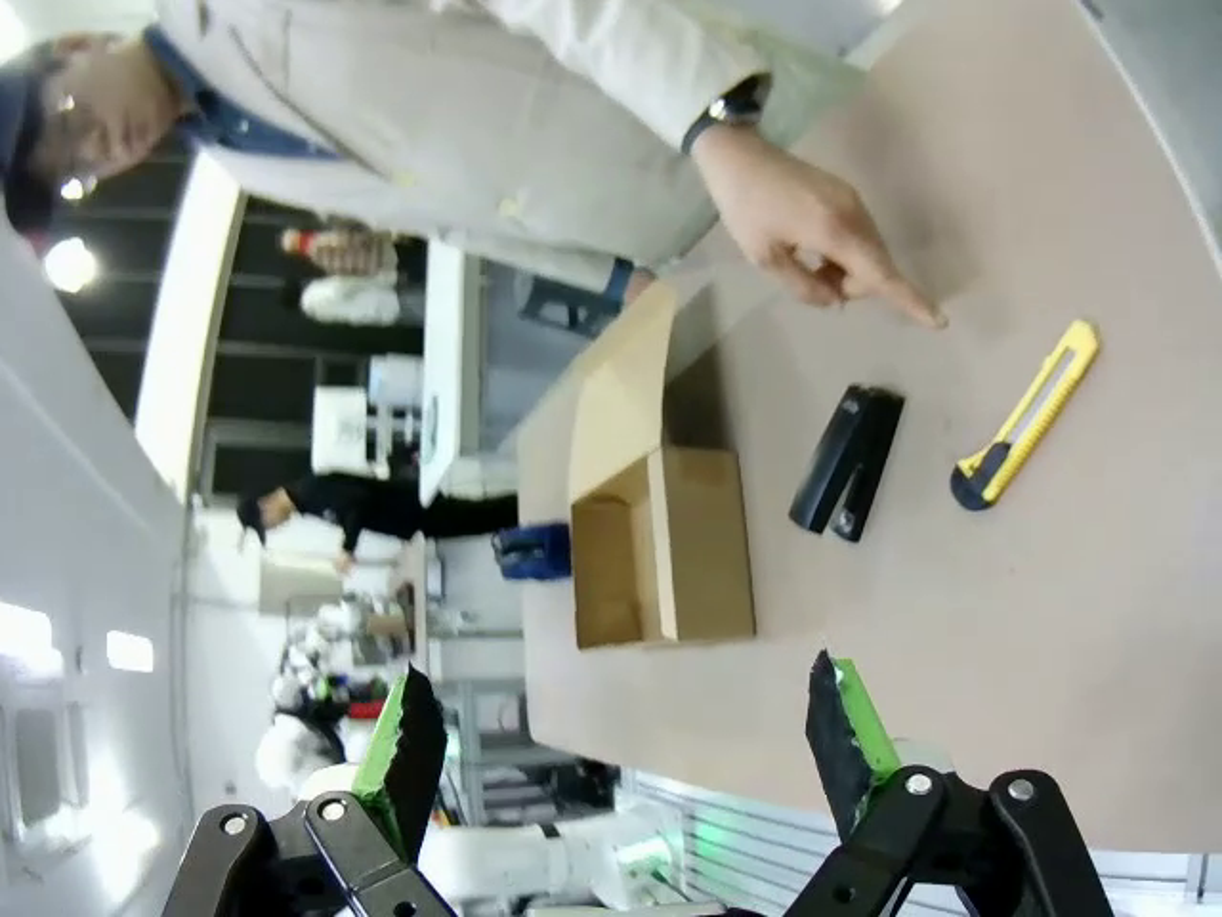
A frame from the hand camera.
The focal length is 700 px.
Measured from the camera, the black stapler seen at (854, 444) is 479 mm away.
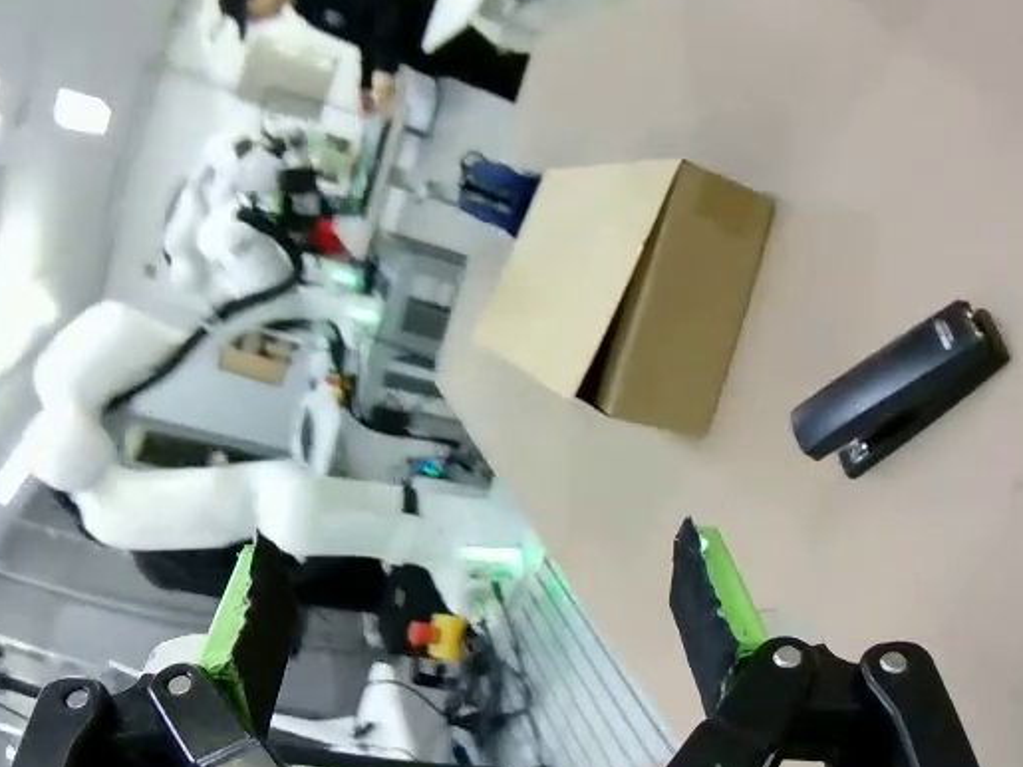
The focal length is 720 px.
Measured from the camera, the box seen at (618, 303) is 477 mm away.
